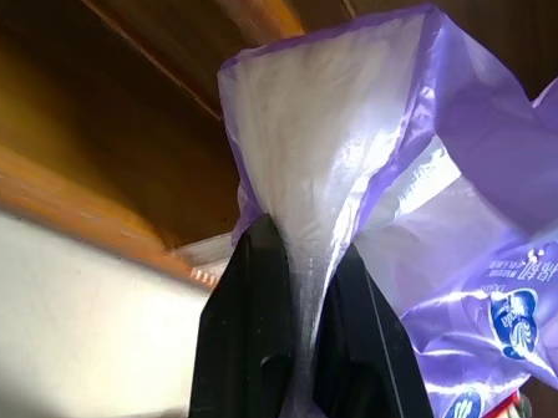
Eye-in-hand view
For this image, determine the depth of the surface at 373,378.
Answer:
around 70 mm
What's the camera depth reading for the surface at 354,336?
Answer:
around 73 mm
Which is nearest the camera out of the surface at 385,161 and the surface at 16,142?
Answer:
the surface at 385,161
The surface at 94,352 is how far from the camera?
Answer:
around 240 mm
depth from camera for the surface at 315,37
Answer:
around 100 mm
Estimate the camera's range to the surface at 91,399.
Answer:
around 232 mm
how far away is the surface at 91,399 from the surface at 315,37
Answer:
around 207 mm
